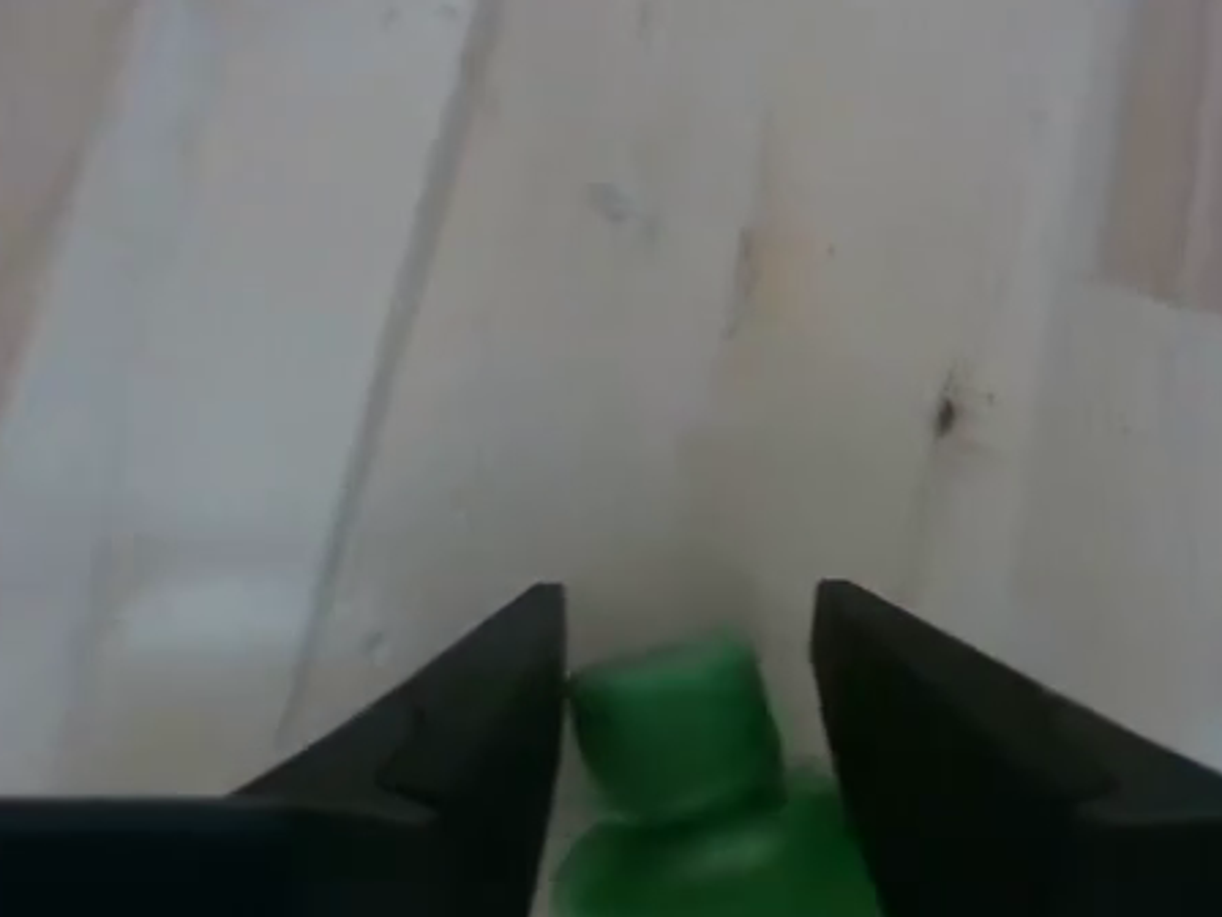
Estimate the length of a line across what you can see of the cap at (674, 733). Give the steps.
True size: about 2.1 cm
Opposite edges: (584, 758), (769, 708)
Size in pixels = sqrt((769 - 584)^2 + (758 - 708)^2) = 192 px
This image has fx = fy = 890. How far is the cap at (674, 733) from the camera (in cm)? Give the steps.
Depth = focal length * true size / size in pixels = 890 * 2.1 / 192 = 9.7 cm
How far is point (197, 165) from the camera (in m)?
0.12
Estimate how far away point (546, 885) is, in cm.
10.7
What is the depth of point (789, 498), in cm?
11.7
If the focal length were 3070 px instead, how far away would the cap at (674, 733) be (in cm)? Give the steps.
Depth = focal length * true size / size in pixels = 3070 * 2.1 / 192 = 33.6 cm
